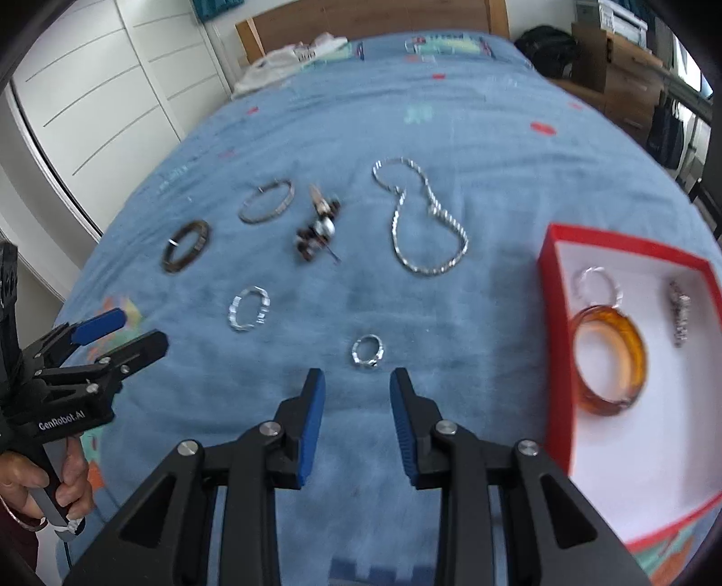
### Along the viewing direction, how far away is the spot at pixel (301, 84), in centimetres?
The camera is 71.6 centimetres from the spot at pixel (301, 84).

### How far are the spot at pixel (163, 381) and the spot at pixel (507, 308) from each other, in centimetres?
Straight line: 27.9 centimetres.

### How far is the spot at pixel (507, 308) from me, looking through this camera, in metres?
0.156 metres or so.

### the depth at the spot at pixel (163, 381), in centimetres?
19.6 centimetres.

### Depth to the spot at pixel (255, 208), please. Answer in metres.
Somewhere near 0.286 metres.

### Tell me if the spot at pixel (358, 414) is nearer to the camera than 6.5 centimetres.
No

